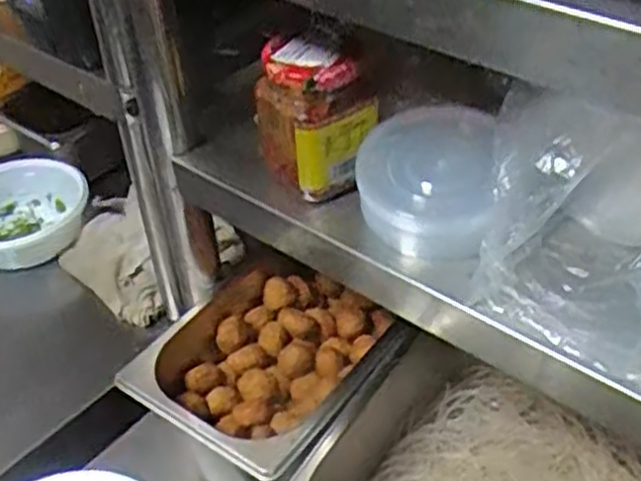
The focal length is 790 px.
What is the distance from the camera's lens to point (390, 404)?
0.652m

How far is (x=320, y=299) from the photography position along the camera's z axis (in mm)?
775

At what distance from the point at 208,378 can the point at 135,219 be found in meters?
0.270

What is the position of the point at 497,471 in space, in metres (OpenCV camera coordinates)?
(0.149, 0.195, 0.662)

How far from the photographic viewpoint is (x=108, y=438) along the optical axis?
0.771 metres

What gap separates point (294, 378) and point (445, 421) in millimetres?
142

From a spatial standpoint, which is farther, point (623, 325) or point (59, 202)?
point (59, 202)

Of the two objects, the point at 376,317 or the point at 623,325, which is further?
the point at 376,317

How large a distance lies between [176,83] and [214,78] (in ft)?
0.180

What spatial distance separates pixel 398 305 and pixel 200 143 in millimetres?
211

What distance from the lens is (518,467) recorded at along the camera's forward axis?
0.666 meters

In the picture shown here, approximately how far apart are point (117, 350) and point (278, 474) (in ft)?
1.043

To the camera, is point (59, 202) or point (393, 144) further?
point (59, 202)

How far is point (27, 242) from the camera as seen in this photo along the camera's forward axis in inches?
34.54

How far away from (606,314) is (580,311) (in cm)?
1.6

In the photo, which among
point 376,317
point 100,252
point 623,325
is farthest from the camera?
point 100,252

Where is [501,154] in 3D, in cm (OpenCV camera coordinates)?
(10.8, -5.1, 46.8)

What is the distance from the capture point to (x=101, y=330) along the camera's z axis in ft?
2.804

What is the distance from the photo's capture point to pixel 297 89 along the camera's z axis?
0.515 m

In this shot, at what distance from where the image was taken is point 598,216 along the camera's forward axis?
0.525m

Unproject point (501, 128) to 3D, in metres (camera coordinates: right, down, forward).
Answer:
(0.108, -0.067, 0.469)

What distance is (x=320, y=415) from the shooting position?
1.975ft

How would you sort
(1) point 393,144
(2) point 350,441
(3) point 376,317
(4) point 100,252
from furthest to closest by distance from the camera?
(4) point 100,252 > (3) point 376,317 > (2) point 350,441 > (1) point 393,144
